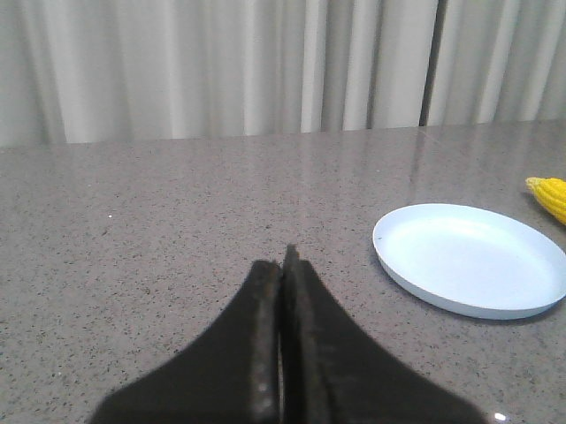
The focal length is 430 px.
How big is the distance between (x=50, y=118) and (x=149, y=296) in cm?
49.9

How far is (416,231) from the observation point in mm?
489

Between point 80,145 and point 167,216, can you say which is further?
point 80,145

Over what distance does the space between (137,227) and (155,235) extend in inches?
1.19

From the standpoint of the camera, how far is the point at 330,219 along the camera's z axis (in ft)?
1.70

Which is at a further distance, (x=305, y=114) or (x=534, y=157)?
(x=305, y=114)

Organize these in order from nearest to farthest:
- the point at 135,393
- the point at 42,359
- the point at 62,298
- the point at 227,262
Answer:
the point at 135,393, the point at 42,359, the point at 62,298, the point at 227,262

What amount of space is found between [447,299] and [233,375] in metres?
0.34

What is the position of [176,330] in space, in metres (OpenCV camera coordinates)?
(-0.087, 0.112, 0.353)

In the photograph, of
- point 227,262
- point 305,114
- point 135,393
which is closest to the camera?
point 135,393

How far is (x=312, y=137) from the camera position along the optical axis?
2.629ft

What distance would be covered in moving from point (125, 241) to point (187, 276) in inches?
4.02

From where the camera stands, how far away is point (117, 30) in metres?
0.71

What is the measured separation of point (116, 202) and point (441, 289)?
39.7cm

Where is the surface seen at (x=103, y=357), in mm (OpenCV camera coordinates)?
(-135, 124, 327)

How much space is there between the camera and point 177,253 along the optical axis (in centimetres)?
45.1

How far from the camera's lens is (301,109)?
0.82 m

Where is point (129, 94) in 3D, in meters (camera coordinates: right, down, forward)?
(-0.266, -0.170, 0.752)

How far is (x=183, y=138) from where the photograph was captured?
782 millimetres

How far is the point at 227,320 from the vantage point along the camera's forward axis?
0.280ft

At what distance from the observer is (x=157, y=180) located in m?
0.62

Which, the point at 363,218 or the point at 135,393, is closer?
the point at 135,393

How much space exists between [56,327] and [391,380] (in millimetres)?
362
